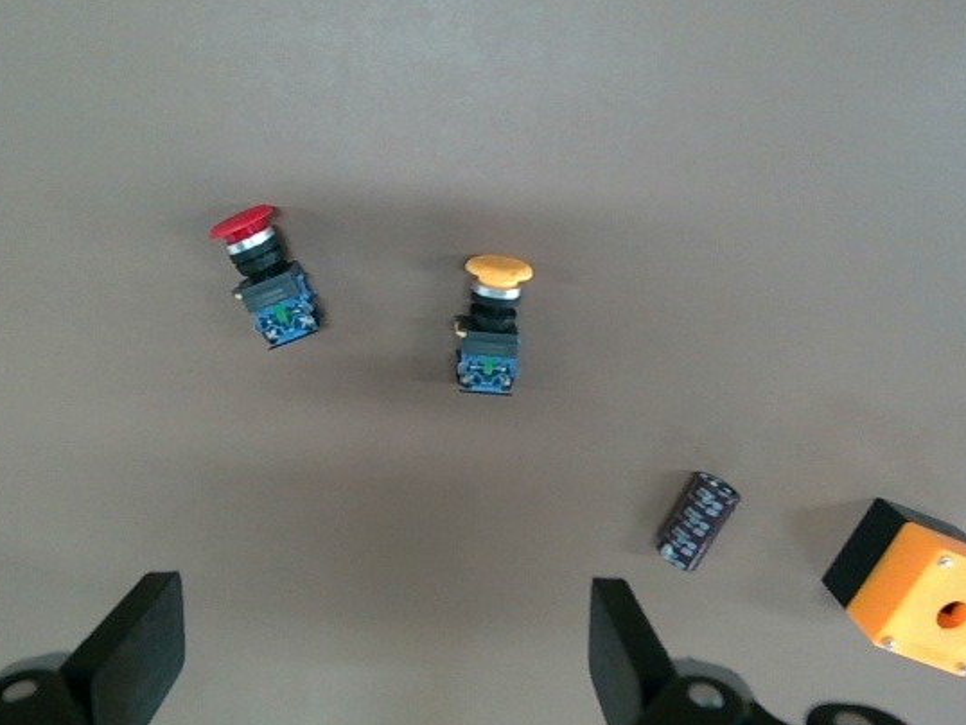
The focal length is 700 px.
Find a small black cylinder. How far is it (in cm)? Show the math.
Position in the image: (695, 517)
Edges: (668, 560), (721, 479)
Size in the image = √((721 − 668)² + (560 − 479)²) = 97 px
Real size ≈ 6.6 cm
Depth = focal length × real size / size in the image = 700 × 6.6 / 97 = 47.6 cm
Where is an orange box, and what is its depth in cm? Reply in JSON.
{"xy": [922, 587], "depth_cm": 43.0}
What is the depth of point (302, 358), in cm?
44.2
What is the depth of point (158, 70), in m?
0.387
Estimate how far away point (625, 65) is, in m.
0.391
